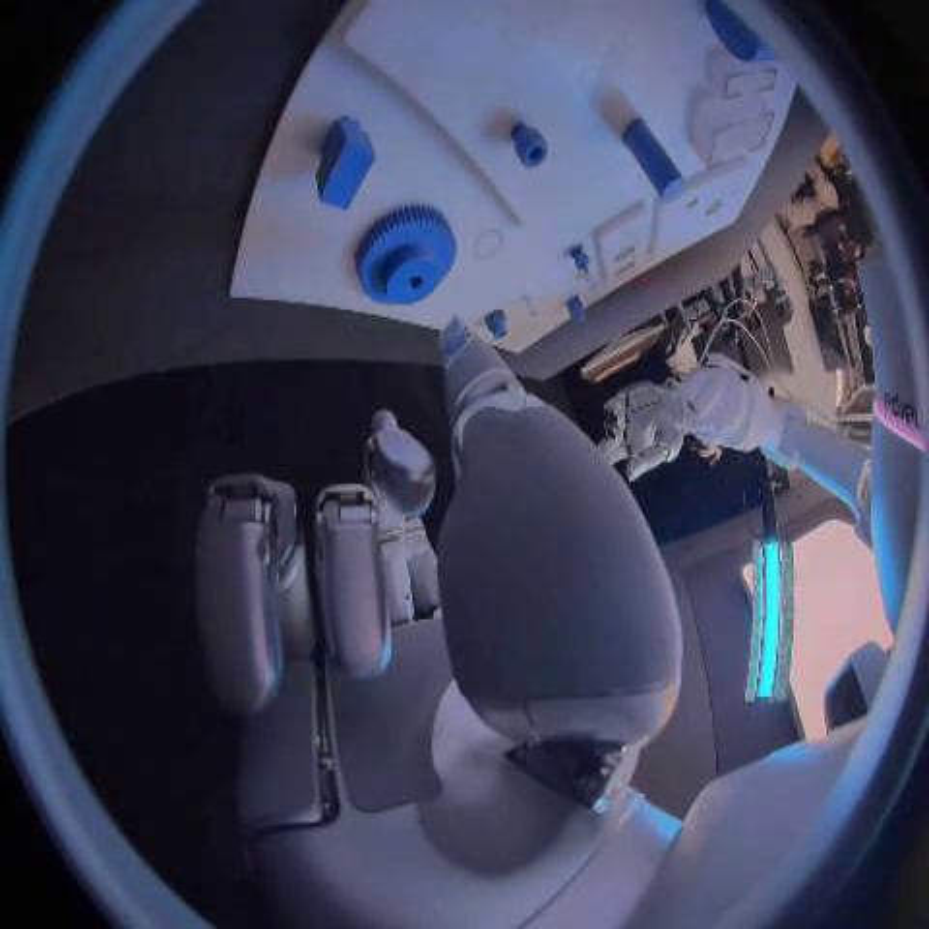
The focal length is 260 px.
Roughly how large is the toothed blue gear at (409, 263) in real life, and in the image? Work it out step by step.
Real span ≈ 4.6 cm
Edge pixels: (385, 215), (425, 295)
Span in pixels = √((425 − 385)² + (295 − 215)²) = 89 px
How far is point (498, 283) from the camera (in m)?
0.212
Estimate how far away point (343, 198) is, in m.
0.070
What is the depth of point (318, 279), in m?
0.126
